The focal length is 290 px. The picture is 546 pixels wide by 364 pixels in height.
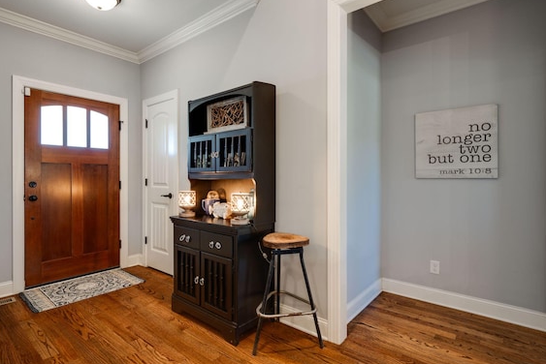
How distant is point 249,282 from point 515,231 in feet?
7.04

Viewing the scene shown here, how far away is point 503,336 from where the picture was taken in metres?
2.15

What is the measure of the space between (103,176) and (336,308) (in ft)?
10.1

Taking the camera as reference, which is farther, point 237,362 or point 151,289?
point 151,289

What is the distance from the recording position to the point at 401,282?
2922 millimetres

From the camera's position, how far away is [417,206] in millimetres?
2833

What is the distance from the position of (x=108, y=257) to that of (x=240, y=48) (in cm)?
294

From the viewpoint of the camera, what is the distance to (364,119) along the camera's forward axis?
105 inches

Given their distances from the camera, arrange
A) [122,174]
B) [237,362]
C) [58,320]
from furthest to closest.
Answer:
[122,174] > [58,320] > [237,362]

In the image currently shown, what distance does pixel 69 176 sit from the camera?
129 inches

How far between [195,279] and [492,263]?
2.46 meters

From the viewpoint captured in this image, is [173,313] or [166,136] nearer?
[173,313]

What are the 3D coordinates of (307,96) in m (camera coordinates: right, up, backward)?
(0.26, 0.65, -2.19)

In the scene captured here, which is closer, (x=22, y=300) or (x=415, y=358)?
(x=415, y=358)

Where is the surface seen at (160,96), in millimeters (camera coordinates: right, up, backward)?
(-1383, 1057, -3554)

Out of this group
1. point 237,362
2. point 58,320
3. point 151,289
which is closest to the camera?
point 237,362

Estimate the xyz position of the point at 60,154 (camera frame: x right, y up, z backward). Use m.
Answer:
(-2.34, 0.31, -3.18)

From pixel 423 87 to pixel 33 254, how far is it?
4.28 metres

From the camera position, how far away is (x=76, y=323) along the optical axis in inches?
90.7

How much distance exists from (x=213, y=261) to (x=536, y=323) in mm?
2509

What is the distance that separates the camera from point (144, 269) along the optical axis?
3.68 m

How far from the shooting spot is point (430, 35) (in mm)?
2705

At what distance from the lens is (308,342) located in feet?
6.79
